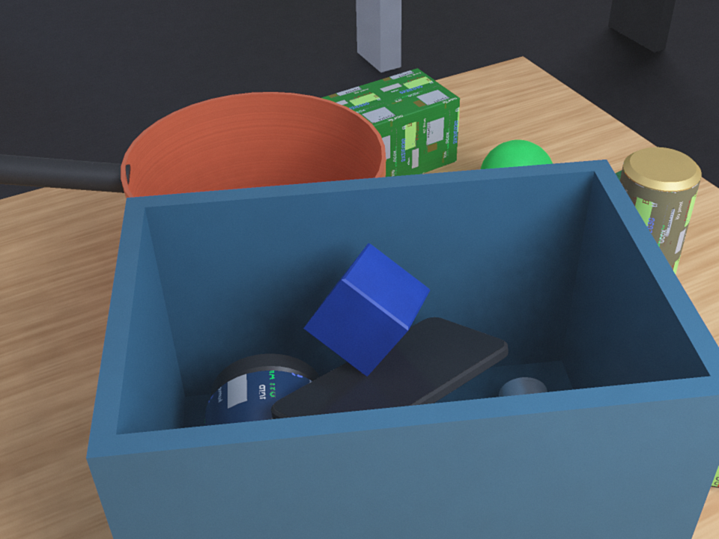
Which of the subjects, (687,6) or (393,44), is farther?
(687,6)

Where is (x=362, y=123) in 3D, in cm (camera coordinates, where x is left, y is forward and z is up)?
(-0.2, 72.3, 11.7)

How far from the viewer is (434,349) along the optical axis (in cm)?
55.9

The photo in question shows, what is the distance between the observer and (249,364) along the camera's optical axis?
563 millimetres

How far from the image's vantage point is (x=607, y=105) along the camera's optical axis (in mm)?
2366

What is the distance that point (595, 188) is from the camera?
1.837 ft

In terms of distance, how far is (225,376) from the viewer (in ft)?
1.859

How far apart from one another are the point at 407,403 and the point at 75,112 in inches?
83.02

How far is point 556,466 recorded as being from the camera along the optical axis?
1.426 ft

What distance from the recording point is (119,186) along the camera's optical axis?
2.211 feet

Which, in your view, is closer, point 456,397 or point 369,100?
point 456,397

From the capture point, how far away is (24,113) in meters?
2.402

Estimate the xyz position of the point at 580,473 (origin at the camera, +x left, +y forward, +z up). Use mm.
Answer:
(-108, 441, -100)

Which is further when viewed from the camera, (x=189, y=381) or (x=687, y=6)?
(x=687, y=6)

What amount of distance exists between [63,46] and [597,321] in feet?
8.140

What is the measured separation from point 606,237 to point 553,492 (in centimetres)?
17.3

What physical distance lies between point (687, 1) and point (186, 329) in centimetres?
269.6
